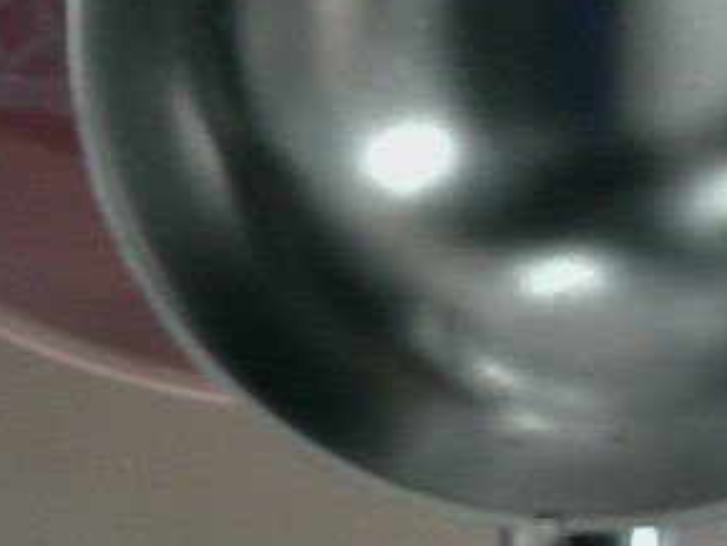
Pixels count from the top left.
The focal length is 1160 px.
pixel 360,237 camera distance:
12.5 cm
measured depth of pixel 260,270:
12.2 cm
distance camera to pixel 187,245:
12.0 cm
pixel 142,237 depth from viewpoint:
11.9 cm
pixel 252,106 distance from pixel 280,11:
1.1 cm
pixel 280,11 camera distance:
12.5 cm
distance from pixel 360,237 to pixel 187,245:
1.8 cm
